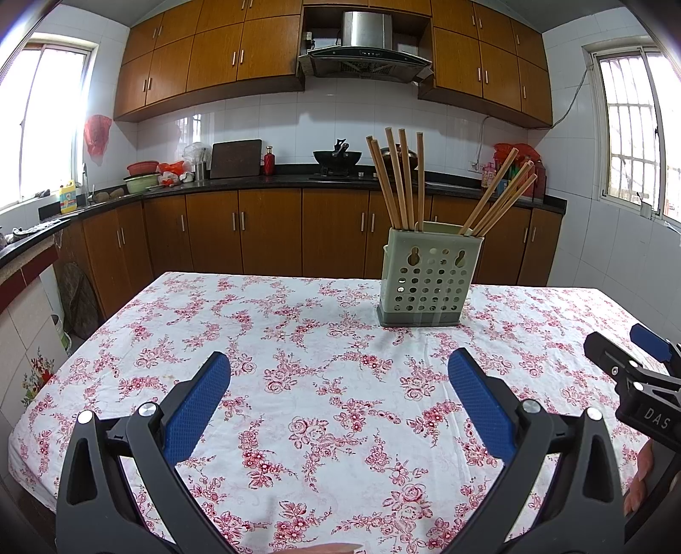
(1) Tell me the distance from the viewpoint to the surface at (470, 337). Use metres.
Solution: 0.34 m
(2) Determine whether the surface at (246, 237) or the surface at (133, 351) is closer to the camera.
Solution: the surface at (133, 351)
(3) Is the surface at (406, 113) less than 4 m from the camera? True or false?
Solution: true
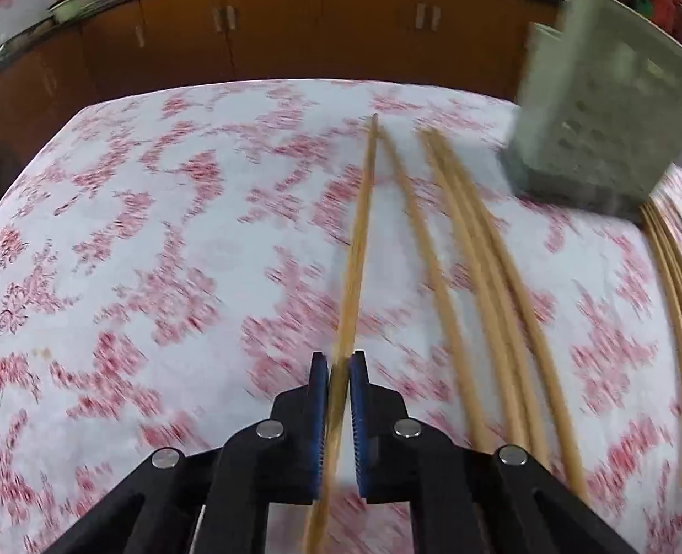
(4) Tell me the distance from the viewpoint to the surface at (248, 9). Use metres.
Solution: 0.93 m
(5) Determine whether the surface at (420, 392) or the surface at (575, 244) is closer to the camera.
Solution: the surface at (420, 392)
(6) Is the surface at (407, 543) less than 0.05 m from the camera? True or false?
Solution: false
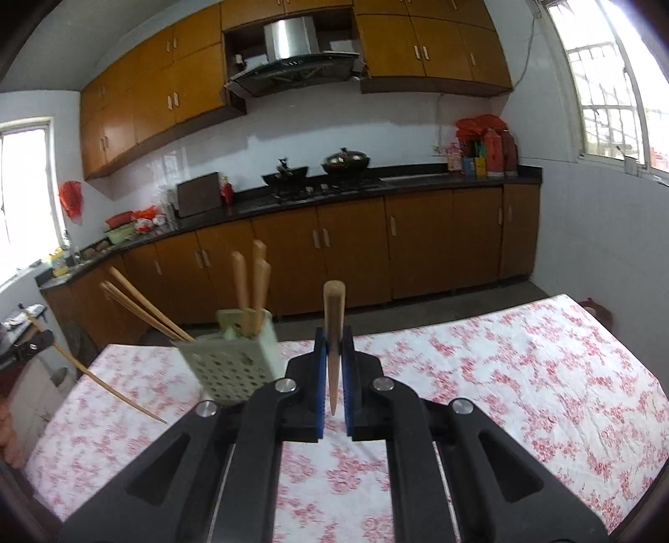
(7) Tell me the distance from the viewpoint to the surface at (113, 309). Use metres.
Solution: 1.29 m
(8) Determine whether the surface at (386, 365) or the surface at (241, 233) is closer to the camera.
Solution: the surface at (386, 365)
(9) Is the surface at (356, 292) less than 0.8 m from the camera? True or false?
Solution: false
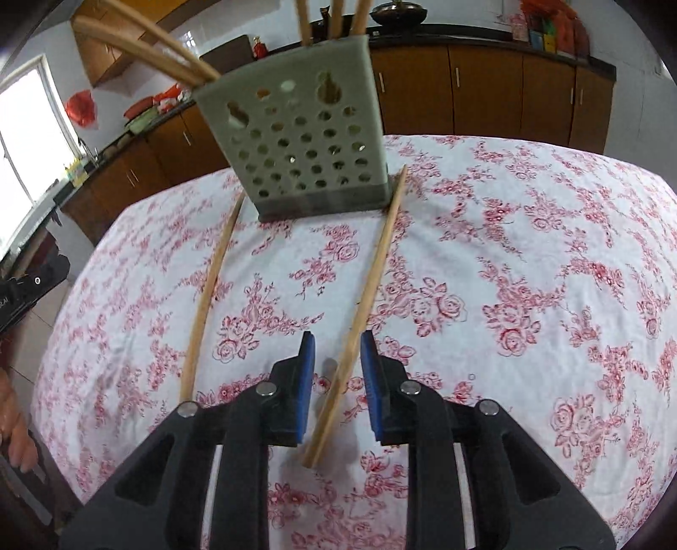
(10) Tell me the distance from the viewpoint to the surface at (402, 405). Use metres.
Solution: 0.07 m
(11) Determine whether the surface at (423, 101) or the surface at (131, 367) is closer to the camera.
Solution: the surface at (131, 367)
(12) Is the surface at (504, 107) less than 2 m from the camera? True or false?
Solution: true
